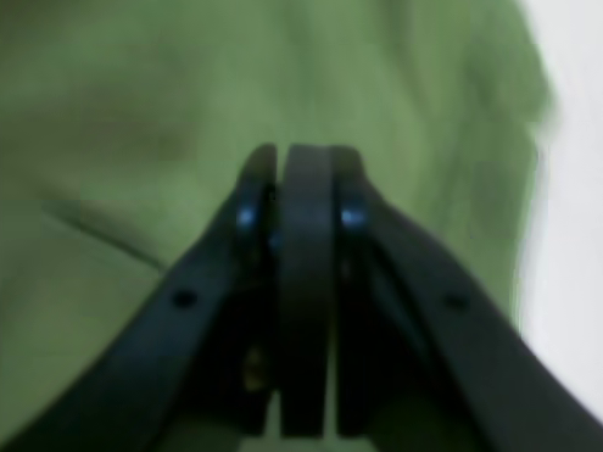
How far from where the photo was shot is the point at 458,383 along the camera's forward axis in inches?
2.64

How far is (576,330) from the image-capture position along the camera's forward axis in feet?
0.56

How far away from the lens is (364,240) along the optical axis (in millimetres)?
91

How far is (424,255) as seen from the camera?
0.288ft

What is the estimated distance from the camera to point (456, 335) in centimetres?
7.4

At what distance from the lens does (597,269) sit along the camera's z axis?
6.71 inches

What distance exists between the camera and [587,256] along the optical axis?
17.0cm
